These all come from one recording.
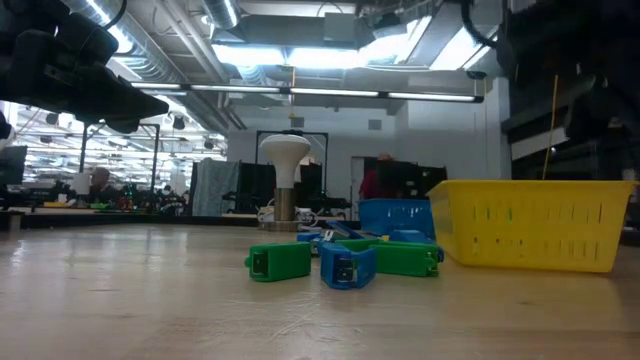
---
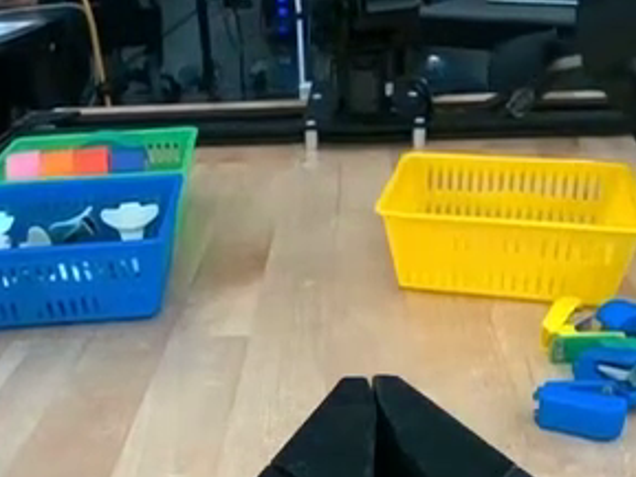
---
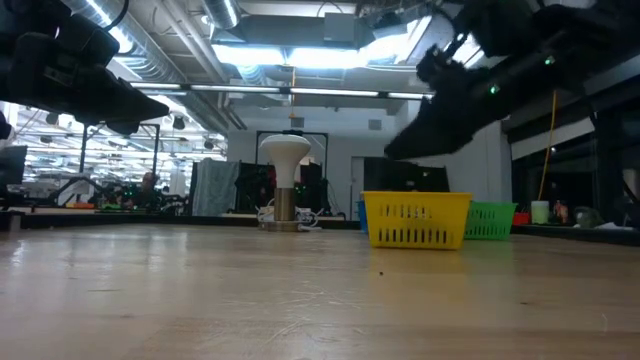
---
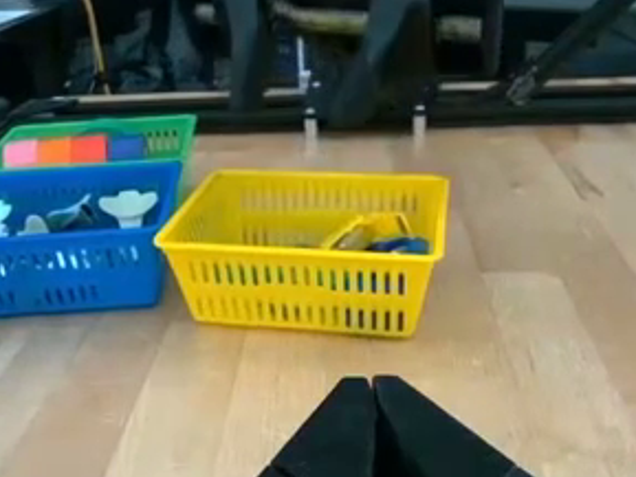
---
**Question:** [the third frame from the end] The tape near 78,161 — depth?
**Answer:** around 541 millimeters

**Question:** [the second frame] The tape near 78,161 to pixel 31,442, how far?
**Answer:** around 270 millimeters

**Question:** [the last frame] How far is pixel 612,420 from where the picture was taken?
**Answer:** around 317 millimeters

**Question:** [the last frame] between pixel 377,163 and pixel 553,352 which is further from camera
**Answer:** pixel 377,163

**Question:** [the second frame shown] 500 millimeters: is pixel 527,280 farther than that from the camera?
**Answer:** no

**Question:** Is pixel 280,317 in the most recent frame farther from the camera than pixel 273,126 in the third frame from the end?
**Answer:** no

